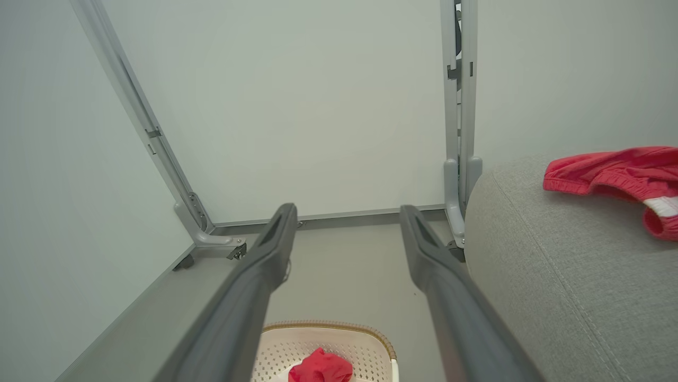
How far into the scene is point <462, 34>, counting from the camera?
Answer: roughly 63.4 centimetres
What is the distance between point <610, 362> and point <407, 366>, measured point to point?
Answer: roughly 40.1 centimetres
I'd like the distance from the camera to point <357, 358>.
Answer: roughly 48.5 centimetres
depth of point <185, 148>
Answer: roughly 94.0 centimetres
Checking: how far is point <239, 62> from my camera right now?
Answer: roughly 76.4 centimetres
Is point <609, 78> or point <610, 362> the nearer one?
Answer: point <610, 362>
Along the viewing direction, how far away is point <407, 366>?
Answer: roughly 52.1 centimetres
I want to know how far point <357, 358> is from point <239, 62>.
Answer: roughly 82.0 centimetres
